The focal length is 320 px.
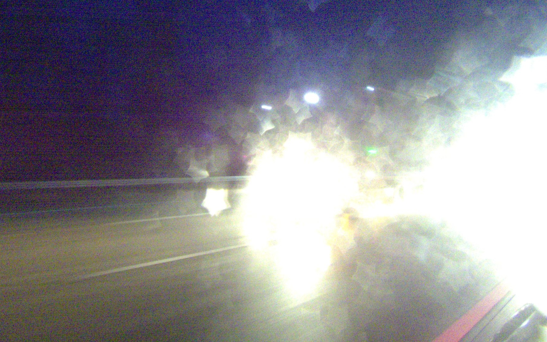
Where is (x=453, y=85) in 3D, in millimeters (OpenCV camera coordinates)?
(33067, -15205, 60427)

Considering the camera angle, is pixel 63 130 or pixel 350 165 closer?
pixel 350 165

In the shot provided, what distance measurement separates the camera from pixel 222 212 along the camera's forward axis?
994cm

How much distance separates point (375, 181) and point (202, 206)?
6.15 meters

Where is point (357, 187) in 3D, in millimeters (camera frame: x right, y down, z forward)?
(2541, 500, 9975)

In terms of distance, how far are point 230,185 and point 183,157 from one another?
27.2 metres

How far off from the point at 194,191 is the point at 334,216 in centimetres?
1041

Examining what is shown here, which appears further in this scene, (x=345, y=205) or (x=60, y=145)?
(x=60, y=145)

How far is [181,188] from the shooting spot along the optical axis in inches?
732

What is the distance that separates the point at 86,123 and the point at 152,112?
15802mm

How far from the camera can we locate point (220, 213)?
9901 millimetres

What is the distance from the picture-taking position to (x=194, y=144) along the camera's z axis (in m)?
44.9

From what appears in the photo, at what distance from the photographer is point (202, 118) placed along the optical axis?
5936 centimetres

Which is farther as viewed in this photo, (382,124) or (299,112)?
(382,124)

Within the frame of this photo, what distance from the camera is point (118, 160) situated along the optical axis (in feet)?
200

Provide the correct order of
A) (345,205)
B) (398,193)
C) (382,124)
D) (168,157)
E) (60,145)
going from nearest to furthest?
(345,205), (382,124), (398,193), (60,145), (168,157)

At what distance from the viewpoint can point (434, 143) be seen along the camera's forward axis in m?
13.7

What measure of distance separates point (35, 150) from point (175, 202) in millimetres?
21278

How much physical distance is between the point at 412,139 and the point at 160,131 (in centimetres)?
3316

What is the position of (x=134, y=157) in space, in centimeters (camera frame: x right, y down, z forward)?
(-1903, -182, 4313)

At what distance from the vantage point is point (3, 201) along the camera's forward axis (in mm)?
12274

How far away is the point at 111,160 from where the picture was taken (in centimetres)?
6076

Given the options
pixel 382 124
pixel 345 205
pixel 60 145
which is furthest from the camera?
pixel 60 145
